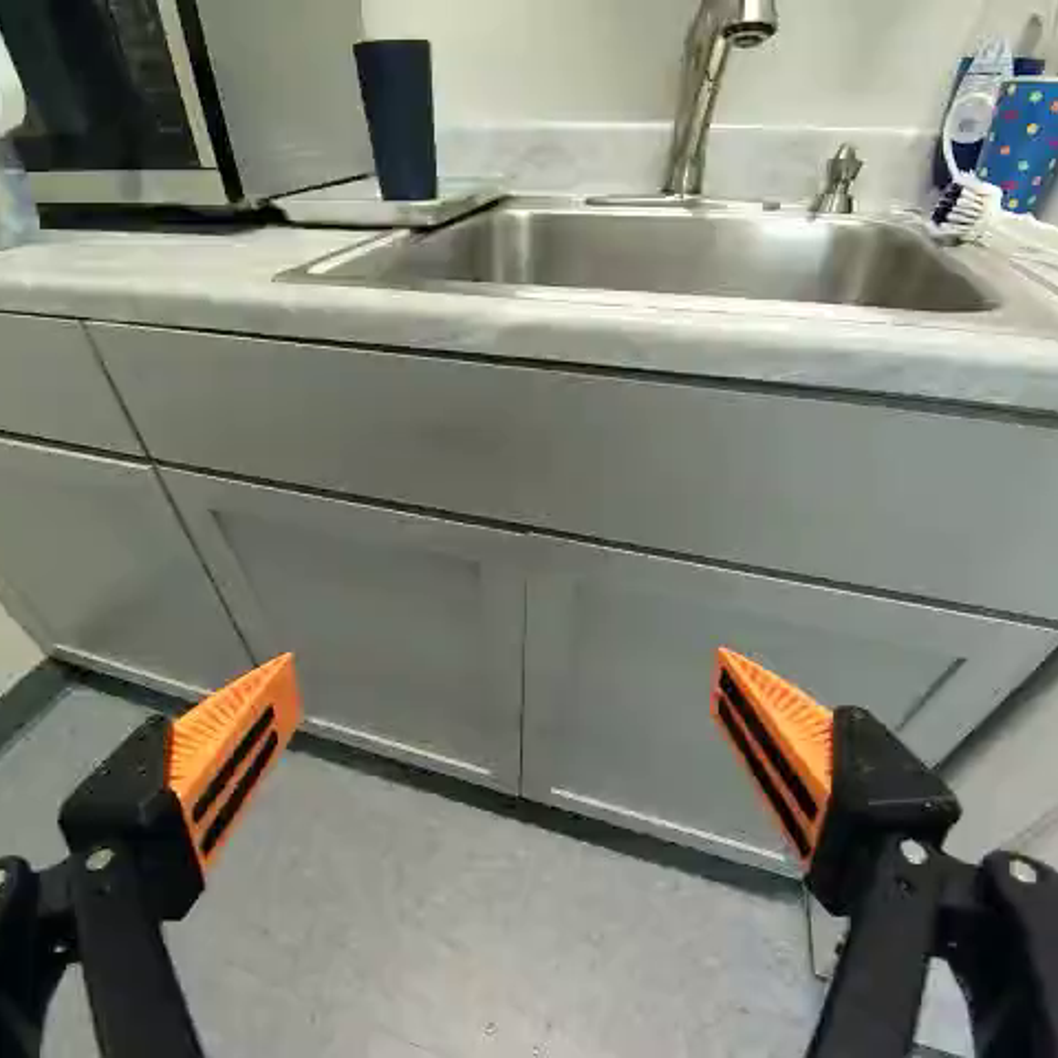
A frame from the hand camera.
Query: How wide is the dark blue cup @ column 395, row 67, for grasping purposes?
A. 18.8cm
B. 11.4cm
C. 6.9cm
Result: C
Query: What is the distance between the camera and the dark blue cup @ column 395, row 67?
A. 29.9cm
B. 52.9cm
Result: B
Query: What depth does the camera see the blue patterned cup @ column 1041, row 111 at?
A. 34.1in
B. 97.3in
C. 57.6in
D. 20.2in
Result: D
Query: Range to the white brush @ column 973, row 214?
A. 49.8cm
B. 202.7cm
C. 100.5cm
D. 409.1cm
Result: A
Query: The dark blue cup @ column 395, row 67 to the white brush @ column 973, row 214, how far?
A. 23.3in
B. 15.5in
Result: A
